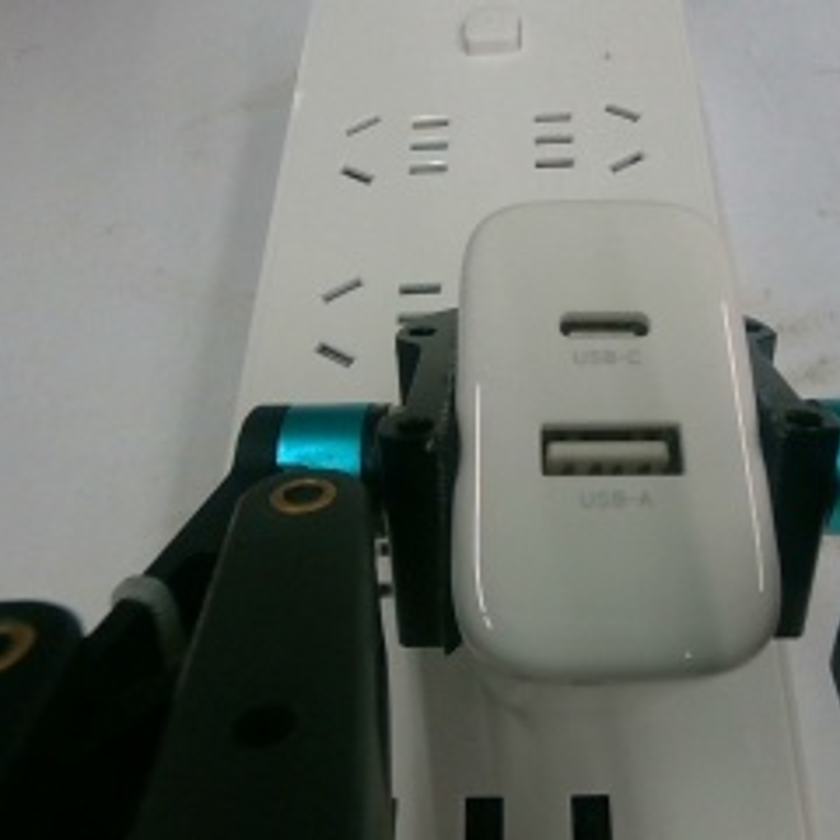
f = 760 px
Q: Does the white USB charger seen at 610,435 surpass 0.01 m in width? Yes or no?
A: yes
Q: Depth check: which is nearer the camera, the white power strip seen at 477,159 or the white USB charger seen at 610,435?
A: It looks like the white USB charger is nearer.
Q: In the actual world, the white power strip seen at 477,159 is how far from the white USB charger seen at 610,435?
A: approx 8.5 cm
